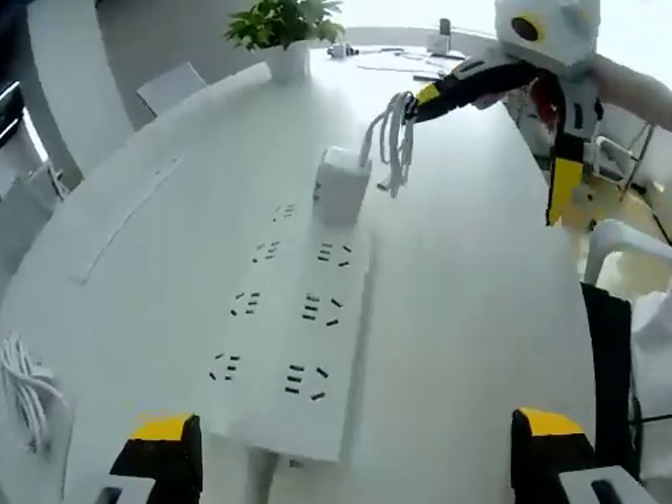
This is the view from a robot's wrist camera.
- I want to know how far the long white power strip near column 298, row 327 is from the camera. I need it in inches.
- That's 6in.
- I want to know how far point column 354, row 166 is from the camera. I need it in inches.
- That's 7in.
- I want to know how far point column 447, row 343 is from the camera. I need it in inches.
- That's 7in.
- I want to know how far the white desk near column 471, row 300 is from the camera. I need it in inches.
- That's 7in.
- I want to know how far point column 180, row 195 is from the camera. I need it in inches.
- That's 14in.
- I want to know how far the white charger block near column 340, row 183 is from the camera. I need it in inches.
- That's 7in.
